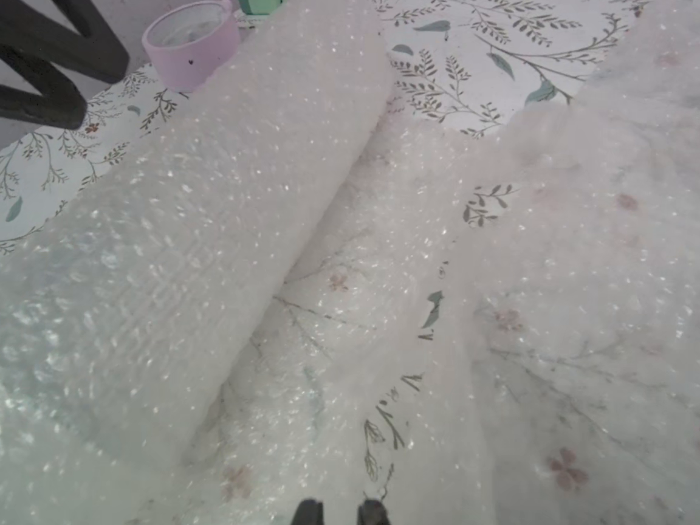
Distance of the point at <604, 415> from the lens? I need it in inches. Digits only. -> 6.4
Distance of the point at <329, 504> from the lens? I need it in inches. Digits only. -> 6.2
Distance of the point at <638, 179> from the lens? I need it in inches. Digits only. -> 9.2
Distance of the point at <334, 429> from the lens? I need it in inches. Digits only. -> 6.9
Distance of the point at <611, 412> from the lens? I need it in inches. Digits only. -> 6.5
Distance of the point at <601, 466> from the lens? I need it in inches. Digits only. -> 6.0
